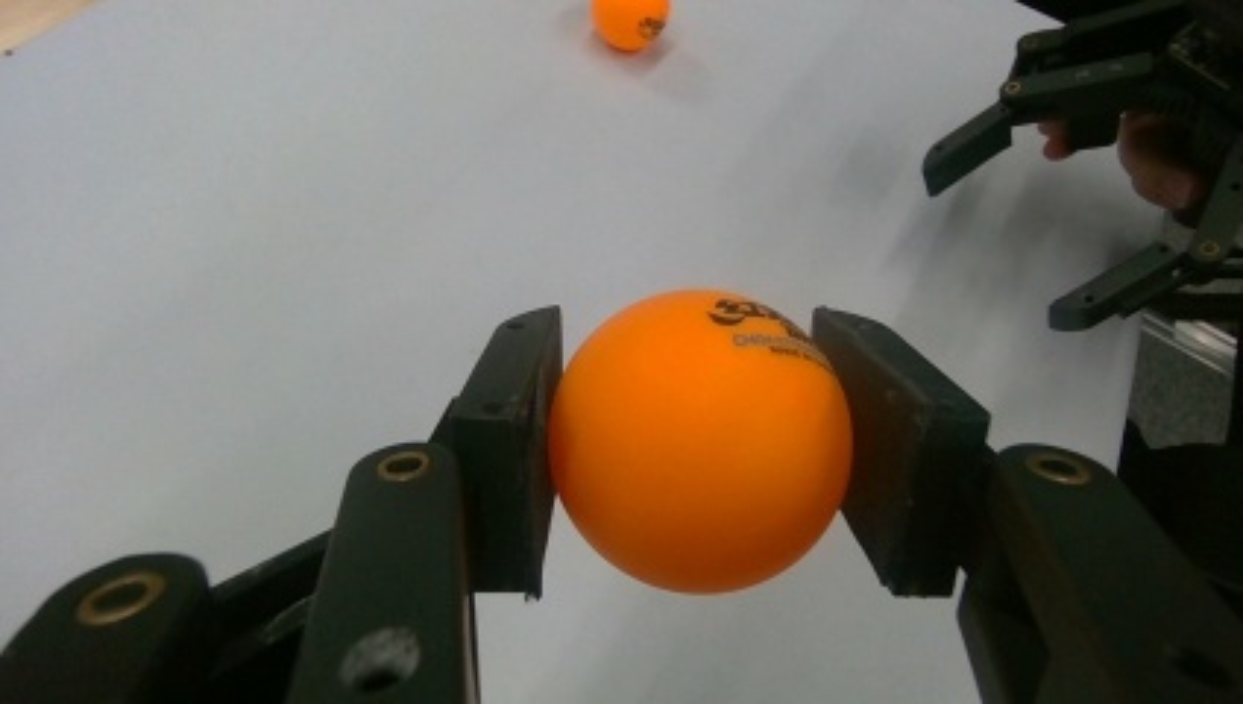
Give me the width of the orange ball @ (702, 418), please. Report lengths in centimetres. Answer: Around 4.1 cm.
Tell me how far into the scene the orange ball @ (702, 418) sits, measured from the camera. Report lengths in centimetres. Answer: Around 7.8 cm.
